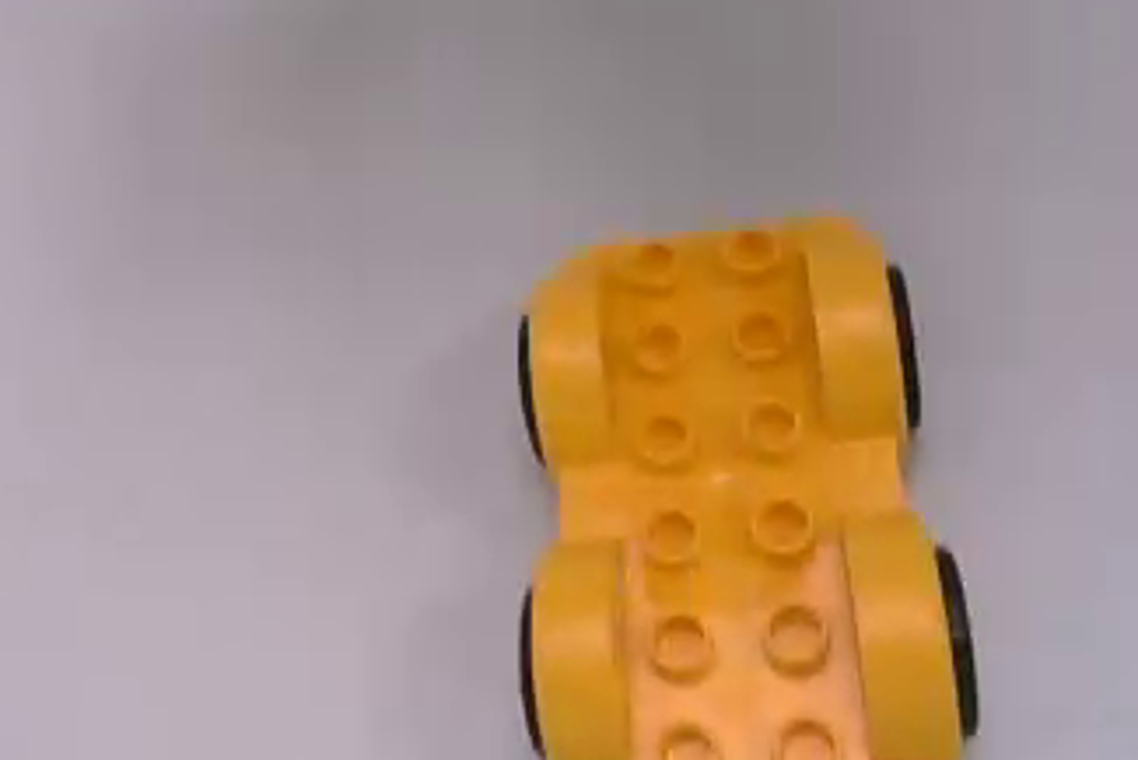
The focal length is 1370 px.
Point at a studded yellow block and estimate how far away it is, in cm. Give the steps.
Pixel: (744, 628)
Endpoints: (545, 556), (910, 512)
Apparent span = sqrt((910 - 545)^2 + (556 - 512)^2) = 368 px
Actual span: about 5.2 cm
Depth = focal length * actual span / apparent span = 1370 * 5.2 / 368 = 19.4 cm
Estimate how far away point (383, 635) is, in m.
0.230
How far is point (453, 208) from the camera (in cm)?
27.1
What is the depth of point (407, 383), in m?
0.254
